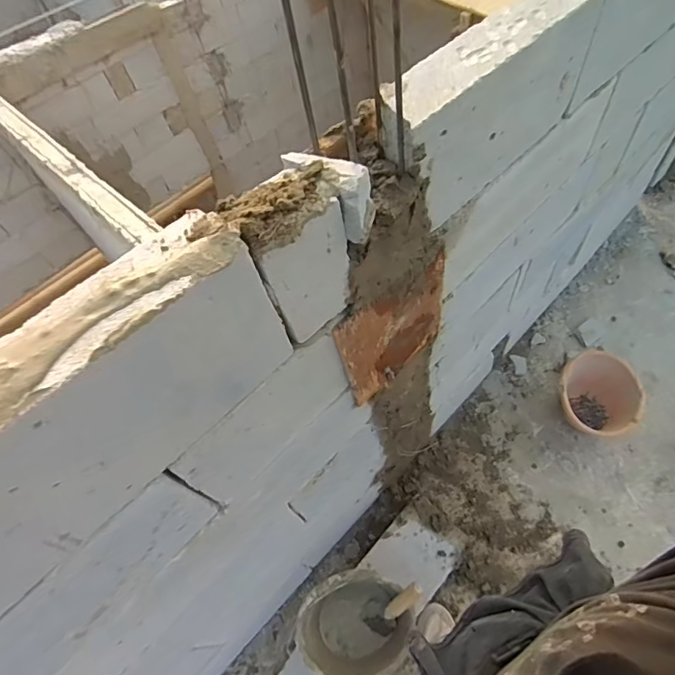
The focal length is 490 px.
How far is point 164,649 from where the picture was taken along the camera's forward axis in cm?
92.2

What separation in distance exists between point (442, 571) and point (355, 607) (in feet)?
0.867

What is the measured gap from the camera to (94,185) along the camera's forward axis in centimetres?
245.8

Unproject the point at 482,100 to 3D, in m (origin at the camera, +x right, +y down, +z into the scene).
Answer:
(0.169, -0.275, 0.539)

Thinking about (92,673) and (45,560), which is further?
(92,673)

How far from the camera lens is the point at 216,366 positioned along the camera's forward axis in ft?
1.663

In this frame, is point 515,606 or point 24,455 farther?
point 515,606

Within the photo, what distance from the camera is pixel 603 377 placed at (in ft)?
4.957

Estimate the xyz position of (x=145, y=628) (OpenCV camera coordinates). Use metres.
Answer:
(-0.290, 0.445, 0.796)

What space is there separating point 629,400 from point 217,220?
1496mm

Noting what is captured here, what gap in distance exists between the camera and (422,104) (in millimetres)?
504

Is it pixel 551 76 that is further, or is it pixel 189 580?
pixel 189 580

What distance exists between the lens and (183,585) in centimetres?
77.5

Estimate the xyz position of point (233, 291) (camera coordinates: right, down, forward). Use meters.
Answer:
(-0.093, -0.043, 0.458)

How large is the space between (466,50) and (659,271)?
178.5 cm

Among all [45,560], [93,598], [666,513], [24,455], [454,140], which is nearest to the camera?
[24,455]

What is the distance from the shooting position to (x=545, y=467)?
150.0 cm

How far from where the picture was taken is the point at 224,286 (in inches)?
17.51

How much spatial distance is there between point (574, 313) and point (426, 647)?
1545mm

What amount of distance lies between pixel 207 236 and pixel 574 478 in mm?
1445

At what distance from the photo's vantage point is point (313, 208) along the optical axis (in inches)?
18.31

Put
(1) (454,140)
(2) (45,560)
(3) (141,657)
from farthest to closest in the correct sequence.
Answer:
(3) (141,657) → (1) (454,140) → (2) (45,560)

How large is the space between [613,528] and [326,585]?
87.3 cm
